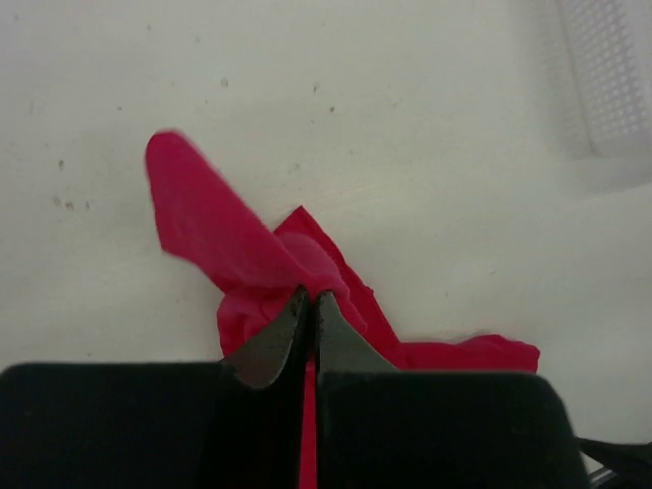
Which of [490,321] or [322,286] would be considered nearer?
[322,286]

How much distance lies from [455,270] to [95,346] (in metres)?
0.363

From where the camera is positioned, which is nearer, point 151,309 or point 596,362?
point 151,309

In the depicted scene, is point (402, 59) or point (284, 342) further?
point (402, 59)

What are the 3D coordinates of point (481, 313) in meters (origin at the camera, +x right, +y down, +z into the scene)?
(0.167, 0.074, 0.445)

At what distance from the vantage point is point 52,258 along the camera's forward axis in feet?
1.120

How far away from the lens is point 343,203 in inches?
16.03

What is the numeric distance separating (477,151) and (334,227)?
0.189 metres

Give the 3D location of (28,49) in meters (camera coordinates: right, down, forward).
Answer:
(-0.262, -0.171, 0.339)

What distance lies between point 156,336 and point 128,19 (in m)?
0.291

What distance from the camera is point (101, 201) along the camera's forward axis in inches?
13.84

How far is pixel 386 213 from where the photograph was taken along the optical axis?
1.372 feet

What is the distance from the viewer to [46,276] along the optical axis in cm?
34.0

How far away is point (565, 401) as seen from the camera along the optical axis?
473 mm

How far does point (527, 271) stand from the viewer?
1.513ft

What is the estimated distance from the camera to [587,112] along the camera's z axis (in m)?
0.484

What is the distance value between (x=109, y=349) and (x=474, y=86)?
46.2cm
